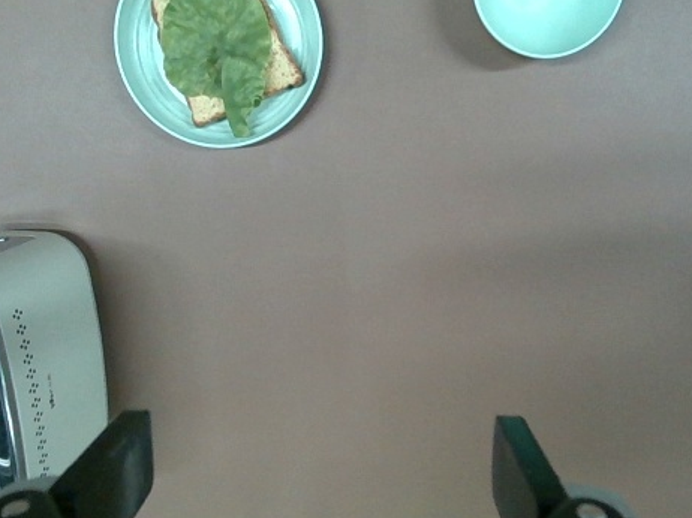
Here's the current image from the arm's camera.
Estimate the real-world distance between the spot at pixel (378, 273) and the spot at pixel (580, 392). (in millimeters) No need to be exact. Say it as you would aloud.
Answer:
two hundred sixty-one millimetres
Find the distance between the spot at pixel (680, 360) and the camera. (in millimeters) No need to be exact. Say it as you would aloud.
Answer:
six hundred twenty-five millimetres
Could you estimate how far the spot at pixel (57, 142) is from the camera in millimeters? No need to be exact. Say it as you would aloud.
Answer:
five hundred ninety-five millimetres
